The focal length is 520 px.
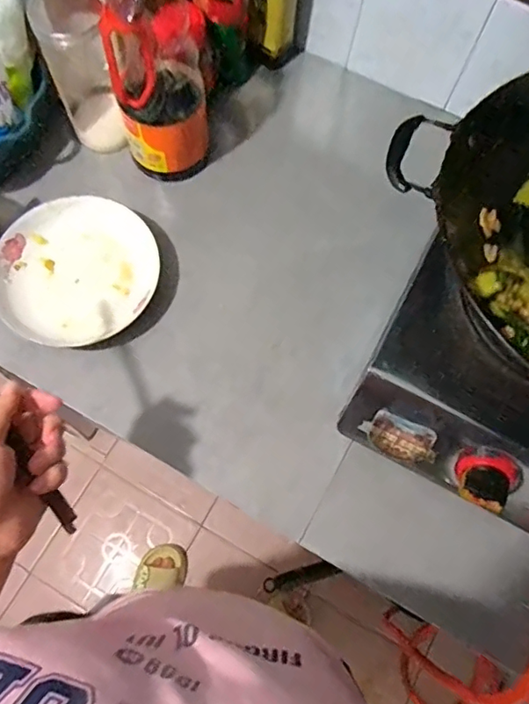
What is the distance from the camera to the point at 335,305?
0.62 m

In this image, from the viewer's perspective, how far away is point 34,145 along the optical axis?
2.240 ft

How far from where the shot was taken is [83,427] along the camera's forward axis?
1276 millimetres

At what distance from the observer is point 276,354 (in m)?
0.61

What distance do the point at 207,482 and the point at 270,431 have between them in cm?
8.8

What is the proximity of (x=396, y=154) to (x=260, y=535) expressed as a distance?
1.01m

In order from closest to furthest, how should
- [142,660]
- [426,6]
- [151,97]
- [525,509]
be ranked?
[142,660] → [525,509] → [151,97] → [426,6]

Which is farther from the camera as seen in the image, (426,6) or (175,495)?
(175,495)

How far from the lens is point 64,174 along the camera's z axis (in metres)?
0.68

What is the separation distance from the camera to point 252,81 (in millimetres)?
734

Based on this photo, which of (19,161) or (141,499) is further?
(141,499)

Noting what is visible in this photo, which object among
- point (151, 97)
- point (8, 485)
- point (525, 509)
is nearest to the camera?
point (8, 485)

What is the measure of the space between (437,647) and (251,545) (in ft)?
1.49

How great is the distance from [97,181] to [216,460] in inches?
15.61

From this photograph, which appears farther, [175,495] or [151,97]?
[175,495]

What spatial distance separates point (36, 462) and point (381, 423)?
0.32 metres

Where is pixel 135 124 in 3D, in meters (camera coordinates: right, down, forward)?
(-0.146, -0.256, 0.595)

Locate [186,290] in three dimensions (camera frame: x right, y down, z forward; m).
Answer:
(-0.095, -0.073, 0.634)

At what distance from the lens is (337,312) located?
0.62m

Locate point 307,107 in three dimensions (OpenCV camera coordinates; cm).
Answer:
(5.9, -33.6, 73.7)

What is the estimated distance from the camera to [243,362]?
0.61 meters

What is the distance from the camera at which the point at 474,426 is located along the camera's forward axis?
49.1 centimetres

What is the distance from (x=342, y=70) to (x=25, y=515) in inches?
27.70
